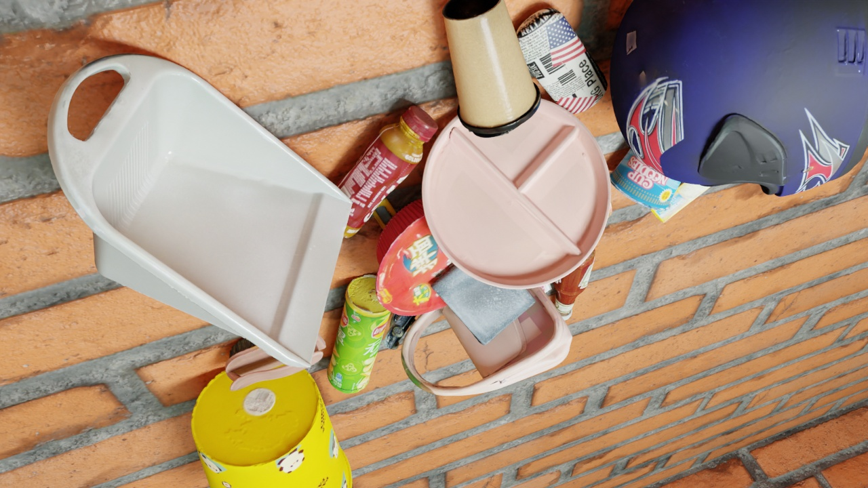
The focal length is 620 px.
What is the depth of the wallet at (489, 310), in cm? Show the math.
Edge pixels: (451, 266), (506, 328)
True span across the line of sight ~ 11.1 cm
Span in pixels = sqrt((506 - 451)**2 + (328 - 266)**2) = 83 px
Distance = focal length * true span / span in pixels = 620 * 11.1 / 83 = 82.9 cm
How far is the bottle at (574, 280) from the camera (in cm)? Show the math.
Edge pixels: (595, 249), (560, 314)
True span across the line of sight ~ 12.6 cm
Span in pixels = sqrt((595 - 560)**2 + (314 - 249)**2) = 74 px
Distance = focal length * true span / span in pixels = 620 * 12.6 / 74 = 105.6 cm
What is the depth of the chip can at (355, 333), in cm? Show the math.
Edge pixels: (375, 275), (347, 393)
True span across the line of sight ~ 18.6 cm
Span in pixels = sqrt((375 - 347)**2 + (393 - 275)**2) = 121 px
Distance = focal length * true span / span in pixels = 620 * 18.6 / 121 = 95.3 cm
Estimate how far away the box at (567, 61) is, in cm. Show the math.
Edge pixels: (529, 16), (589, 108)
True span across the line of sight ~ 12.6 cm
Span in pixels = sqrt((589 - 529)**2 + (108 - 16)**2) = 110 px
Distance = focal length * true span / span in pixels = 620 * 12.6 / 110 = 71.0 cm
